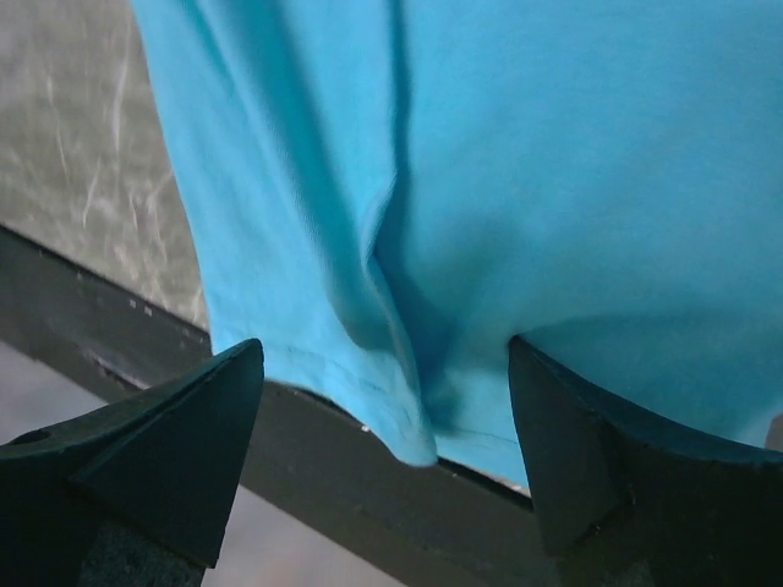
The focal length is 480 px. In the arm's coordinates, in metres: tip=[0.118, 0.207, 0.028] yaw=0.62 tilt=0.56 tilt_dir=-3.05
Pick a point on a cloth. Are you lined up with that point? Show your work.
Cloth: pixel (422, 182)
Where the gripper would land: (400, 331)
Offset right in the image ≈ 0.004 m
Offset up in the image ≈ 0.050 m
Image right, in the arm's axes = (cos(yaw), sin(yaw)) = (cos(0.62), sin(0.62)) = (0.814, 0.581)
Image up, in the arm's axes = (-sin(yaw), cos(yaw)) = (-0.581, 0.814)
Move = offset right · image right + offset up · image up = 0.004 · (0.814, 0.581) + 0.050 · (-0.581, 0.814) = (-0.026, 0.043) m
Target = tip + move = (0.118, 0.207) + (-0.026, 0.043) = (0.092, 0.250) m
Distance to move = √((-0.026)² + 0.043²) = 0.050 m
Lined up (within 0.02 m)? 0.050 ≥ 0.02, so no
